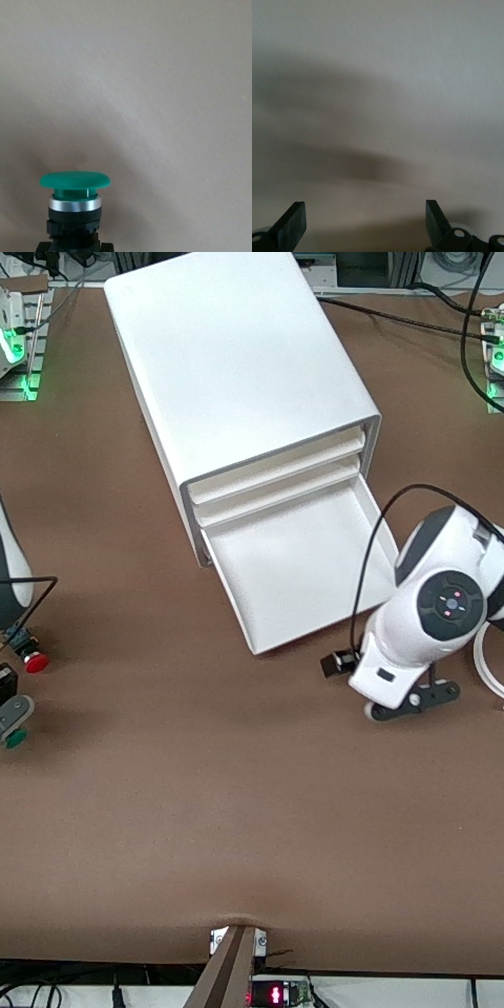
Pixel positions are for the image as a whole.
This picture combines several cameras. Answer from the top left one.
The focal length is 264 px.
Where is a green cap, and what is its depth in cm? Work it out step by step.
Location: (74, 179)
Edge pixels: (42, 185), (106, 185)
Apparent size = 106 - 42 = 64 px
Real size ~ 3.5 cm
Depth = focal length * real size / apparent size = 264 * 3.5 / 64 = 14.4 cm
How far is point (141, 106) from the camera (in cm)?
18.8
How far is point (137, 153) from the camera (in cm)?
19.3
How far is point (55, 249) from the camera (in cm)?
13.5
